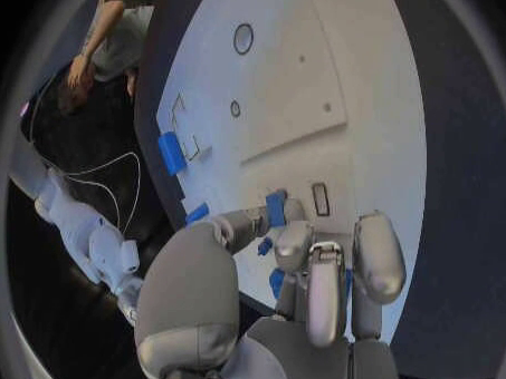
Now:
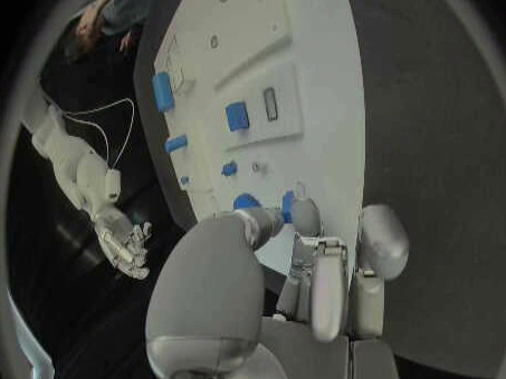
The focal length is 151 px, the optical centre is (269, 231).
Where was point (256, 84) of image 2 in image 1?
[300, 171]
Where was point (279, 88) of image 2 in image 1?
[333, 185]
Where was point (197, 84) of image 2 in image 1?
[215, 153]
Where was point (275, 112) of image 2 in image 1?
[326, 208]
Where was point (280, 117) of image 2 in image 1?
[333, 214]
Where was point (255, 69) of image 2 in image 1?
[296, 152]
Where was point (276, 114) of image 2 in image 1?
[328, 210]
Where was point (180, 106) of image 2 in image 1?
[196, 172]
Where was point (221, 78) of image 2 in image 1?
[251, 156]
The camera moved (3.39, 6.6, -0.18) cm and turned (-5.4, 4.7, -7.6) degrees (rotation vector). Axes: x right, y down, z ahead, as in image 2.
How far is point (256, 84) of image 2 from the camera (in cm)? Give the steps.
Match in image 1: (300, 171)
Lens distortion: too large to triangulate
Estimated depth ≈ 11.7 cm
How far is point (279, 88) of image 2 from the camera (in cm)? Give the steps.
Match in image 1: (333, 185)
Lens distortion: too large to triangulate
Estimated depth ≈ 10.7 cm
